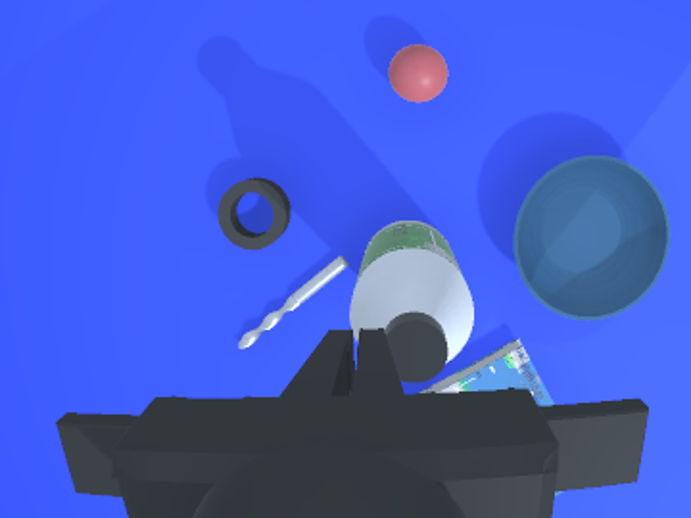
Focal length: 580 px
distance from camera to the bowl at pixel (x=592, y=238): 40 cm.
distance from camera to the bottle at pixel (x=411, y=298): 28 cm.
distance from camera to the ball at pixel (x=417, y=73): 36 cm.
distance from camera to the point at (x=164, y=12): 40 cm.
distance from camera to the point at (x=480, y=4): 38 cm.
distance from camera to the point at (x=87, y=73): 41 cm.
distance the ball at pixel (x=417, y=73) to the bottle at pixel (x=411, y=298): 16 cm.
